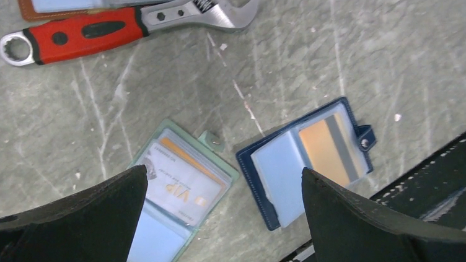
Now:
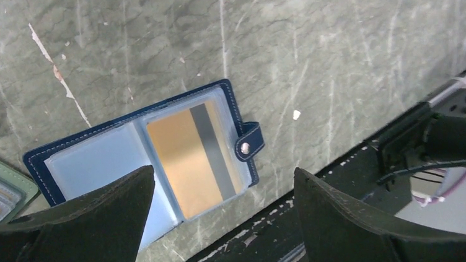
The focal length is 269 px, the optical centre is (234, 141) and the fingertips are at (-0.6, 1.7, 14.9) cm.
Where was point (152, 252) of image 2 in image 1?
[301, 222]
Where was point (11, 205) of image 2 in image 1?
[229, 183]
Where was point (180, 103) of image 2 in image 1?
[317, 116]
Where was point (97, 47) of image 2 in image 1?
[266, 87]
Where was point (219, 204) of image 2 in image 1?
[347, 185]
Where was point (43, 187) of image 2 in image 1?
[244, 173]
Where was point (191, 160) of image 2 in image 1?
[327, 154]
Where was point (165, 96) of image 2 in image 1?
[305, 113]
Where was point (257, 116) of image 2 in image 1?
[367, 121]
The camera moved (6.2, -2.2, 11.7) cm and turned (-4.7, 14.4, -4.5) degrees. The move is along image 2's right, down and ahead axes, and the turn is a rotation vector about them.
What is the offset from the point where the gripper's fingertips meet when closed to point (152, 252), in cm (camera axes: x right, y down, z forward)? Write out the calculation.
Match in image 1: (301, 222)
Lens distortion: small
With the camera's turn undone = (301, 222) rotated by (4.7, -14.4, 4.5) degrees = (226, 199)
Disparity in x = 226 - 152 = 74 px
Pixels from centre = 226 - 234 = -8 px
Depth = (focal length · move right - pixels from centre · move ahead) / disparity = (269 · 6.2 - (-8) · 11.7) / 74 = (1667.8 - (-93.6)) / 74 = 1761.4 / 74 = 23.8 cm
Right of the camera ≈ -7.3 cm
Down from the camera ≈ 10.0 cm
From the fingertips = (right, down, depth) - fingertips = (-7.3, 10.0, 23.8) - (-0.6, 1.7, 14.9) = (-6.7, 8.3, 8.9) cm
Between the fingers? no
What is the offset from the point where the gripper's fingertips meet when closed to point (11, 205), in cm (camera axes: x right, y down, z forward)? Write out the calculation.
Match in image 1: (229, 183)
Lens distortion: small
With the camera's turn undone = (229, 183) rotated by (4.7, -14.4, 4.5) degrees = (157, 158)
Disparity in x = 157 - 11 = 146 px
Pixels from centre = 157 - 234 = -77 px
Depth = (focal length · move right - pixels from centre · move ahead) / disparity = (269 · 6.2 - (-77) · 11.7) / 146 = (1667.8 - (-900.9)) / 146 = 2568.7 / 146 = 17.6 cm
Right of the camera ≈ -14.8 cm
Down from the camera ≈ 4.3 cm
From the fingertips = (right, down, depth) - fingertips = (-14.8, 4.3, 17.6) - (-0.6, 1.7, 14.9) = (-14.2, 2.6, 2.7) cm
Between the fingers? no
